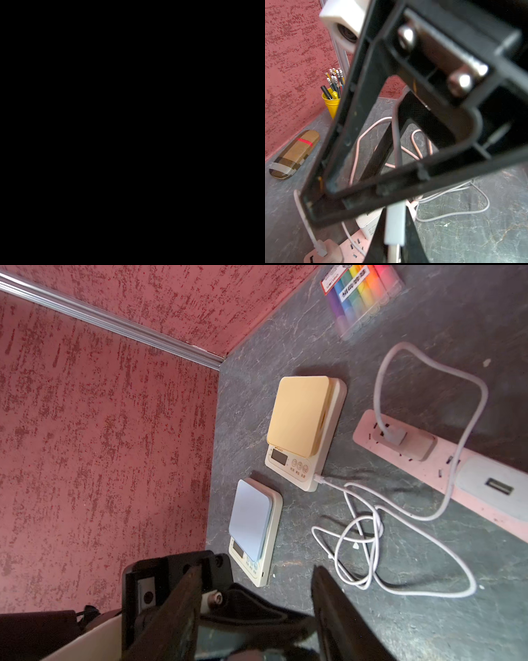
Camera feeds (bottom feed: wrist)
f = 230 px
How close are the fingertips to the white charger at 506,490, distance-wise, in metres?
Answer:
0.176m
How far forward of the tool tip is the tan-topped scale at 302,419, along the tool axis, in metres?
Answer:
0.311m
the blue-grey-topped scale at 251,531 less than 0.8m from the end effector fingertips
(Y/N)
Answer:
Y
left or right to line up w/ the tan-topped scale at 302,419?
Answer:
right
